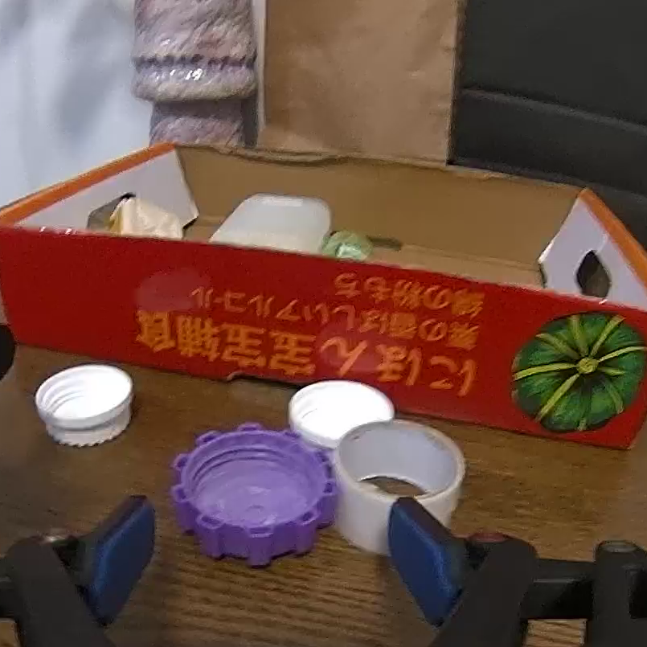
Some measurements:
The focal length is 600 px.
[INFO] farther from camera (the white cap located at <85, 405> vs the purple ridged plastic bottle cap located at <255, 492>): the white cap
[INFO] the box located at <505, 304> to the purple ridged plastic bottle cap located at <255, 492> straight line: 0.121 m
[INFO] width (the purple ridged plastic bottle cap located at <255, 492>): 0.053 m
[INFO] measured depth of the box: 0.223 m
